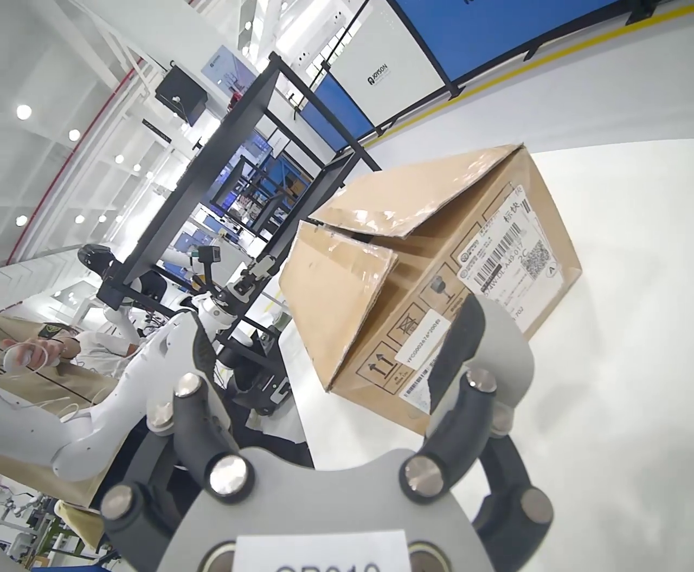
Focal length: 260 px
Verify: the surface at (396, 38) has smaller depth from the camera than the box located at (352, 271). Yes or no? No.
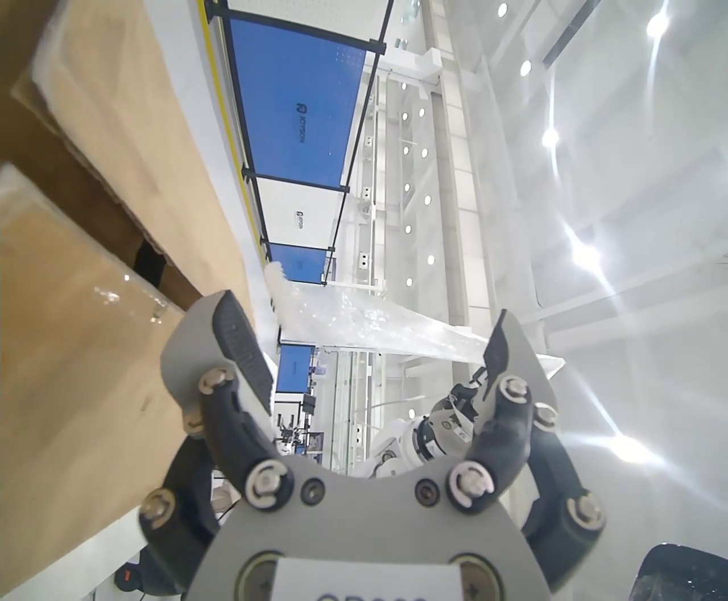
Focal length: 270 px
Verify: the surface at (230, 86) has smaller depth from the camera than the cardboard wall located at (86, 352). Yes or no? No.
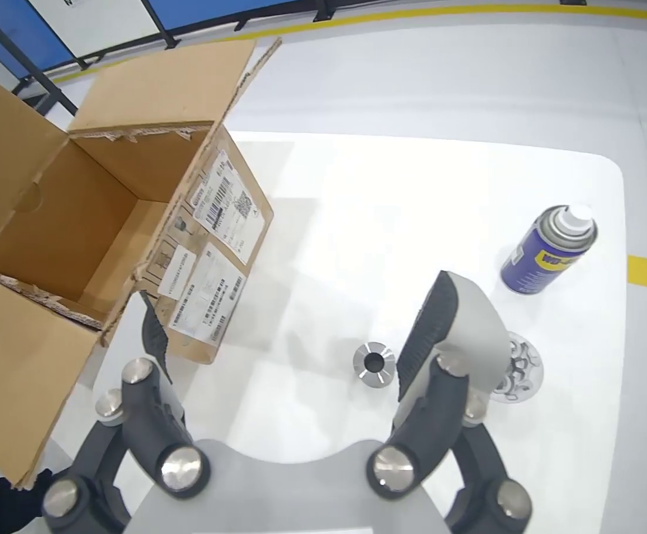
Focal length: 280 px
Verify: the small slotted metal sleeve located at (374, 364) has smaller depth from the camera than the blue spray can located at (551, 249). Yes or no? No.
